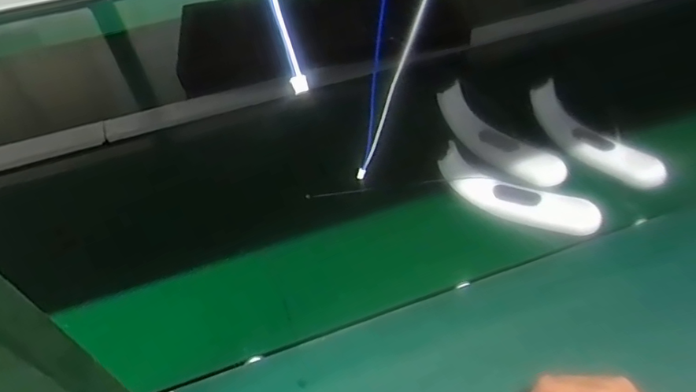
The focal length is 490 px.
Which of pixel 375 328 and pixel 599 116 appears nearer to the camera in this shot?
pixel 375 328

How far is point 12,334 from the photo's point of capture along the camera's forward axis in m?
0.29

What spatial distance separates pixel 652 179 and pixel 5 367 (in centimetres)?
70.7

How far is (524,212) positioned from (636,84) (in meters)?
0.19

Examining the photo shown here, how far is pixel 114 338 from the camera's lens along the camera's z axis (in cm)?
59.0

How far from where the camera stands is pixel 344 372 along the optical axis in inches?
19.95

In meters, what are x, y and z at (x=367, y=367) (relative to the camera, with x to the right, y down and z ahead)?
(0.020, 0.178, 0.512)

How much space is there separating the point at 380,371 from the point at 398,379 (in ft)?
0.08

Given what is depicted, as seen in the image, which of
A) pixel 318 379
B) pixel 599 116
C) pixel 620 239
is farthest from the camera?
pixel 599 116

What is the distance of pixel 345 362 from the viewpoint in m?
0.51

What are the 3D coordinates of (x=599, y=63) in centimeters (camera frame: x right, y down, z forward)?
(28.1, -14.8, 55.1)

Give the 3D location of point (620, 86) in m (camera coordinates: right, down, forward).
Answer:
(0.298, -0.119, 0.539)

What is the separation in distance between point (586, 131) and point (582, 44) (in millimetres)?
150

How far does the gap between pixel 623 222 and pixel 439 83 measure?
1.041ft

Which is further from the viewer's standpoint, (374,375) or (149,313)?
(149,313)

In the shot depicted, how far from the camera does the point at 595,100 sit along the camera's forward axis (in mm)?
612

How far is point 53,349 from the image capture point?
0.33 m

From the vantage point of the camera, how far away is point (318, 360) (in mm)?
502

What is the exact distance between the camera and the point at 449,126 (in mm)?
715

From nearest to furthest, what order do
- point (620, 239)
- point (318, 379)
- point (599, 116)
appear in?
point (318, 379) < point (620, 239) < point (599, 116)

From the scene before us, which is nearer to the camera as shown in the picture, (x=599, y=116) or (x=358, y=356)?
(x=358, y=356)

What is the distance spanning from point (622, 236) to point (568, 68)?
0.23 metres

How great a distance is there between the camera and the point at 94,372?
386mm
